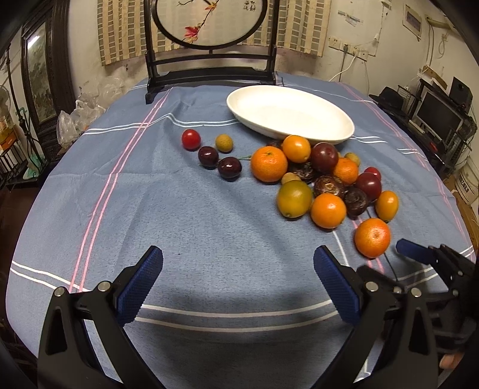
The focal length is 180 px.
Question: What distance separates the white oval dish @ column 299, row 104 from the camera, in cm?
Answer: 36.9 centimeters

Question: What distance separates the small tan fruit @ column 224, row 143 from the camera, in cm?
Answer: 24.5 centimeters

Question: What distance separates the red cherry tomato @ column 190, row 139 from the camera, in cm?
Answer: 24.5 centimeters

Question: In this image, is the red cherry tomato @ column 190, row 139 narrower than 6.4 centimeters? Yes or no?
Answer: yes

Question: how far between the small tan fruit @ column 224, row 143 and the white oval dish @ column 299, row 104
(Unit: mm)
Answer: 245 millimeters

